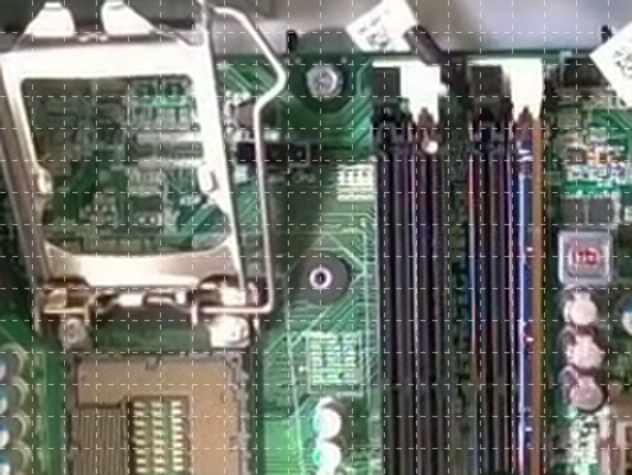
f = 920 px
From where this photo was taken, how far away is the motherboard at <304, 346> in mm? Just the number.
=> 208
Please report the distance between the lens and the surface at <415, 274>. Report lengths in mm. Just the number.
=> 198
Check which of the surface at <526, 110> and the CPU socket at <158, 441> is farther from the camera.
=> CPU socket at <158, 441>
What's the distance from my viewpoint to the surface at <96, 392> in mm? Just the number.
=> 215
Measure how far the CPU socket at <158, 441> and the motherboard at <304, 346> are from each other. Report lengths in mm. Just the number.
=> 39
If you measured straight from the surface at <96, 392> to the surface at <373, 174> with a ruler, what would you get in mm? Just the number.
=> 79
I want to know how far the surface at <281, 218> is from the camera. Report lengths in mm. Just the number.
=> 206
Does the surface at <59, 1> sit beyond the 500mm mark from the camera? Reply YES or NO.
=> NO.
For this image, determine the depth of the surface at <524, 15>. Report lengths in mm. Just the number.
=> 203
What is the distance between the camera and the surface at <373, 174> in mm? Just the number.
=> 202
